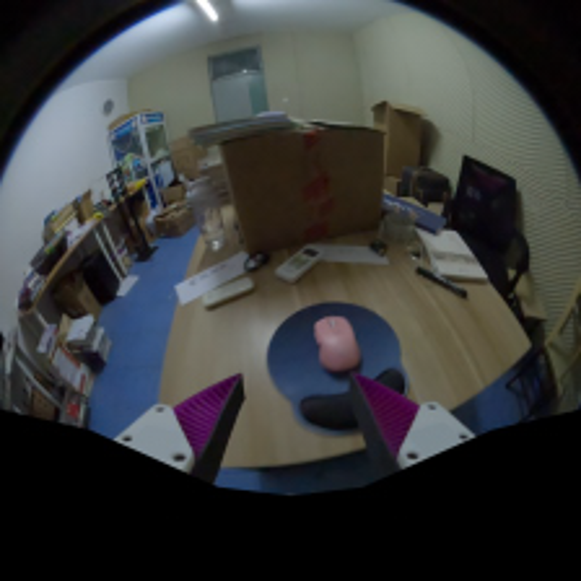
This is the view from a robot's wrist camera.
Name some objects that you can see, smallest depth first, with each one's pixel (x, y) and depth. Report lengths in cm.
pink computer mouse: [335, 338]; 34.1 cm
dark blue mouse pad: [294, 364]; 35.6 cm
white remote control: [239, 286]; 49.9 cm
cardboard box: [289, 188]; 50.4 cm
open notebook: [447, 252]; 51.3 cm
white remote control: [307, 258]; 54.7 cm
white paper sheet: [208, 281]; 54.8 cm
white paper sheet: [330, 252]; 58.4 cm
glass cup: [211, 224]; 61.2 cm
cardboard box: [403, 125]; 150.1 cm
cardboard box: [392, 185]; 182.8 cm
cardboard box: [177, 219]; 237.2 cm
cardboard box: [185, 156]; 258.5 cm
cardboard box: [169, 195]; 267.5 cm

